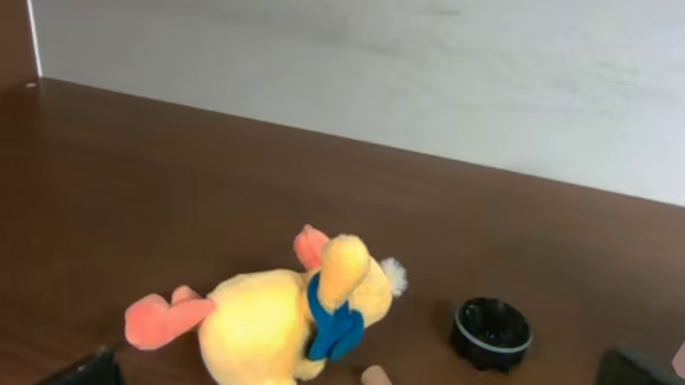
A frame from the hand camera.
[request] What's the range from the camera to pixel (324,307)? Don't use digits.
[reply] Eleven inches
[request] What's the range from the camera to pixel (157,59)? Don't use digits.
[reply] Twenty-six inches
[request] What's the range from the camera to pixel (36,6)? Don't use digits.
[reply] Twenty-six inches
[request] What's the range from the camera to pixel (567,315)? Don't use digits.
[reply] Fifteen inches
[request] What's the range from the camera to pixel (328,78)? Don't use digits.
[reply] Twenty-four inches
[request] What's the range from the camera to pixel (117,198)? Don't use digits.
[reply] Eighteen inches
[request] Please tell me the depth of pixel (287,94) as seen from the camera. Don't use digits.
[reply] Twenty-five inches
